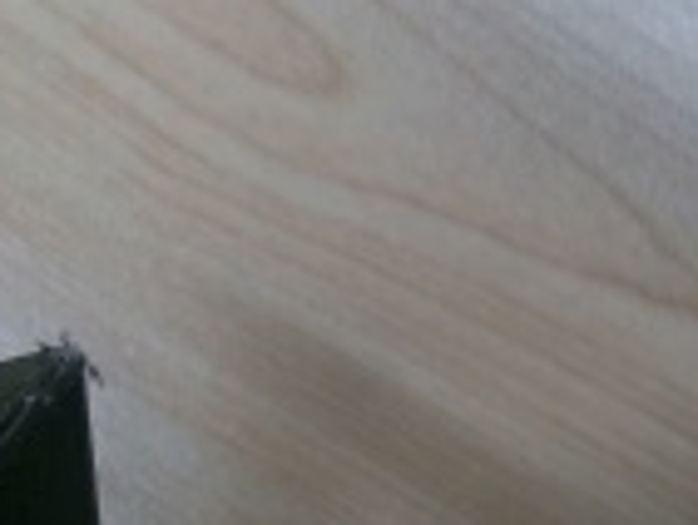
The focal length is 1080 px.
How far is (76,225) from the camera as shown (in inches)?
5.02

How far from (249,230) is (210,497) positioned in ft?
0.10

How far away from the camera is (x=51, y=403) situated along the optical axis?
0.09m

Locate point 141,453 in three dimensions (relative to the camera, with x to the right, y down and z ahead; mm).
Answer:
(-24, 22, 125)

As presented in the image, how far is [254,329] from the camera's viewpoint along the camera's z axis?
124 millimetres

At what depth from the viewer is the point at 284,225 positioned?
4.92 inches

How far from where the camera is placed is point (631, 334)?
0.12m

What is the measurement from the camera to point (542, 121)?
0.12 meters

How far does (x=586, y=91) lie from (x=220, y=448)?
5.8 cm

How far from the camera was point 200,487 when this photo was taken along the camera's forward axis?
0.12 metres

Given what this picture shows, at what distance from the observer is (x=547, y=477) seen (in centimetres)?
11.9

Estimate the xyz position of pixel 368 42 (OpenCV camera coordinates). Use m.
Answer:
(0.003, -0.025, 0.126)

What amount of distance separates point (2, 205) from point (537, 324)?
6.3cm

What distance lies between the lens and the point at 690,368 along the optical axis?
11.9 cm

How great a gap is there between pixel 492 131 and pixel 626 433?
37mm

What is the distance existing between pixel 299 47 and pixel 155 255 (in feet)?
0.10

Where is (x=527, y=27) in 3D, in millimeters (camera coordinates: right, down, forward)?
(20, -26, 124)
